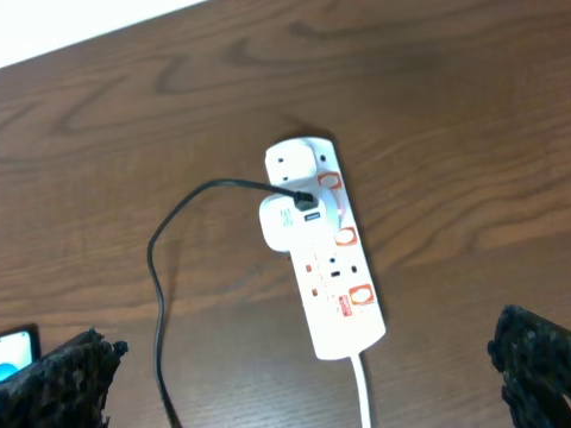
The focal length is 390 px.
Find the left/right offset of the phone relative to the tips of the gripper. [cm] Leave out the unit. Count right as positive.
-30.2

